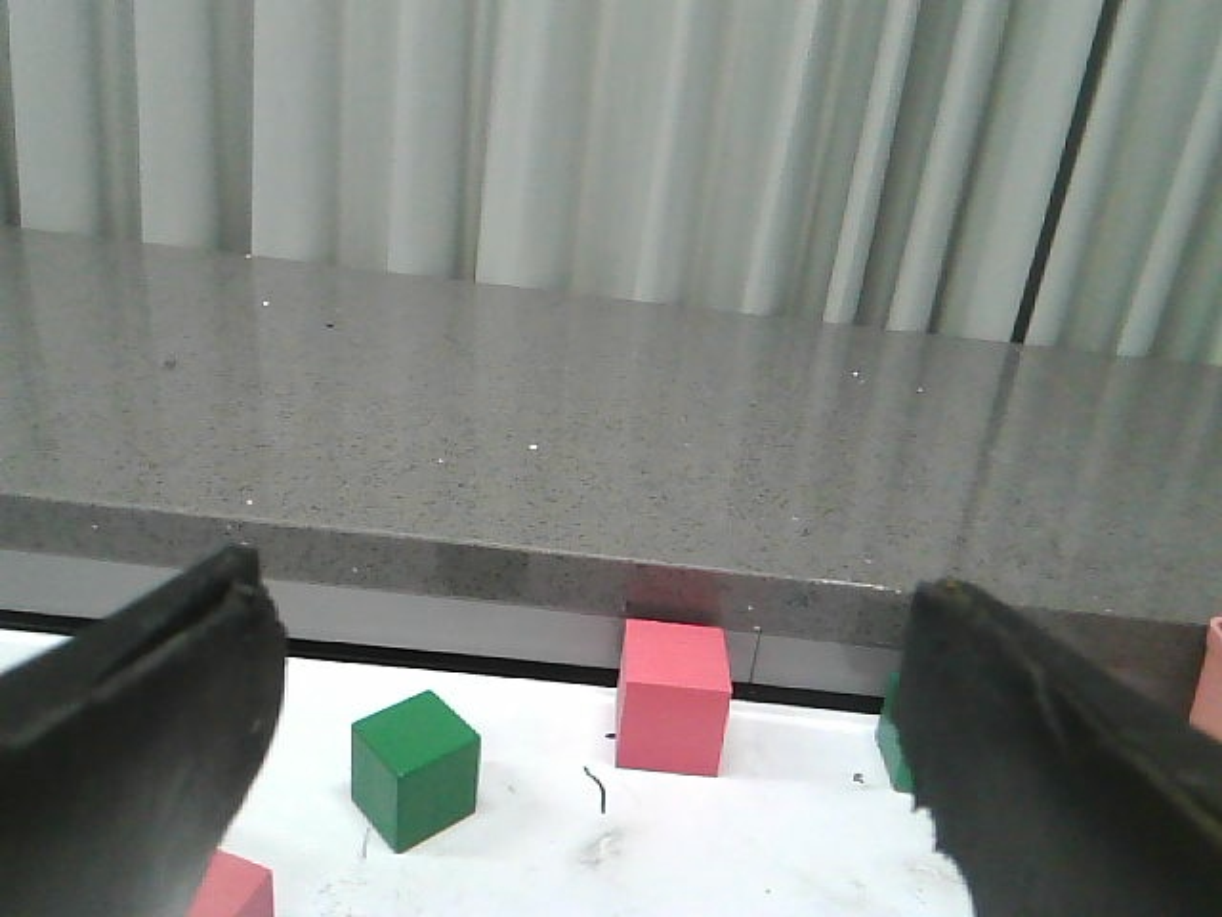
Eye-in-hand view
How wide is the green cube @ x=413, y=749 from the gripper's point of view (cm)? Approximately 7.3 centimetres
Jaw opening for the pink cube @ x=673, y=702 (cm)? Approximately 6.1 centimetres
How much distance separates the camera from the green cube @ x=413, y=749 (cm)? Approximately 46.4 centimetres
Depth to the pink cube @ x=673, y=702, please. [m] Approximately 0.517 metres
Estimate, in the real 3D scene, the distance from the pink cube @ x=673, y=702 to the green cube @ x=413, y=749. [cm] Approximately 14.2 centimetres
